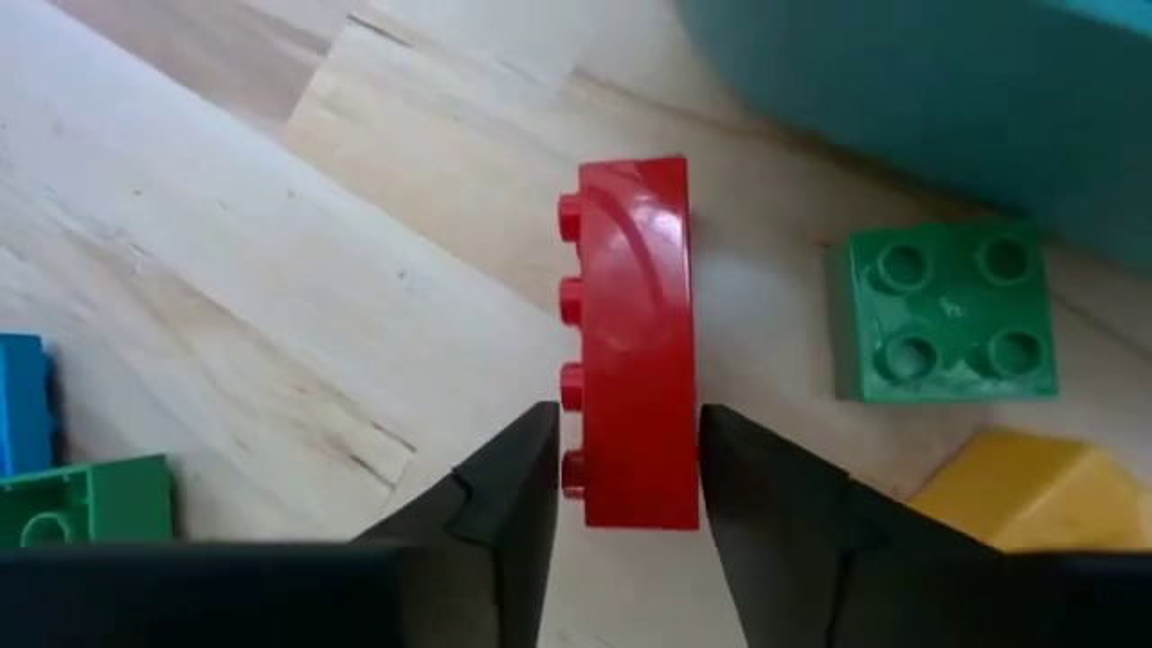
If a person has spotted the green block at (938, 287), is looking rightward in the picture the right advice for finding the red studded plastic block at (630, 384)? -> no
Which border of the image, right or left, is farther from the green block at (938, 287)? -> left
